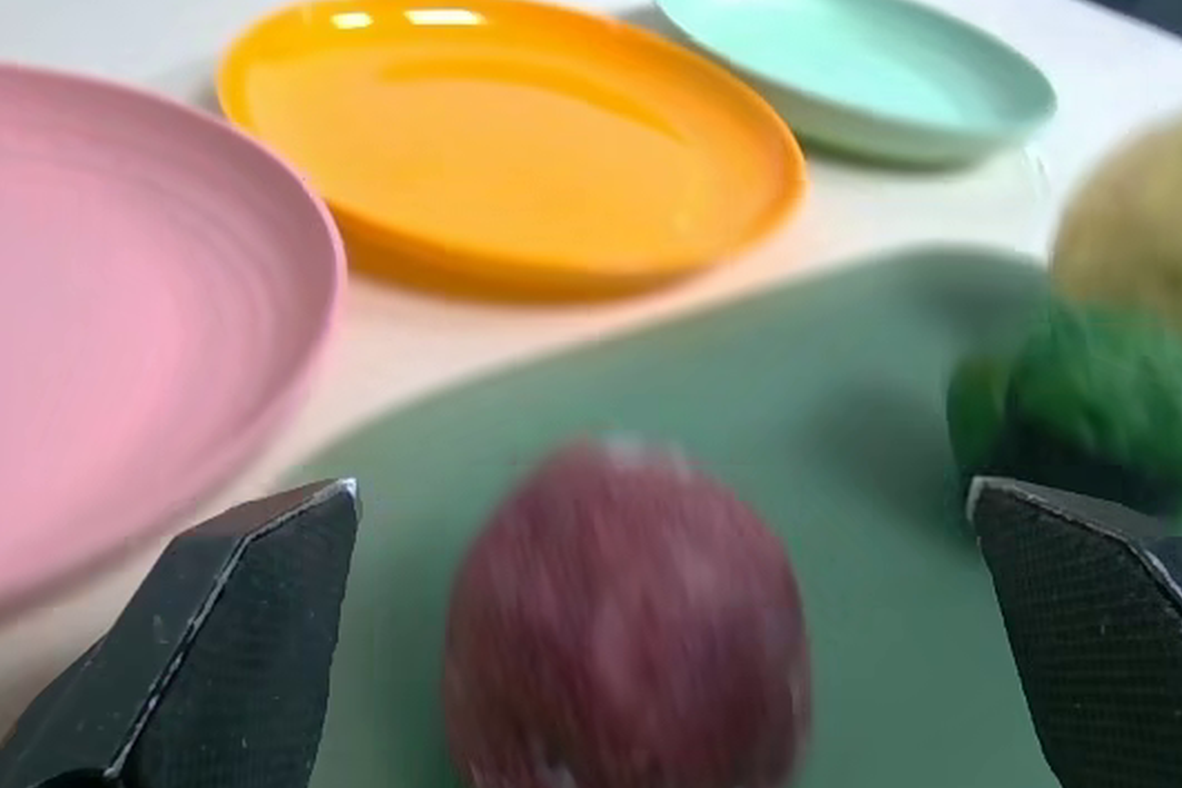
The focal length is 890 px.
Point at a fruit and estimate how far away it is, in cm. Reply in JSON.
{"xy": [628, 653], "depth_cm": 11.3}
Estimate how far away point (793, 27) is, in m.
0.475
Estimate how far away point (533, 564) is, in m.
0.118
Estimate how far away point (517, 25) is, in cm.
37.3
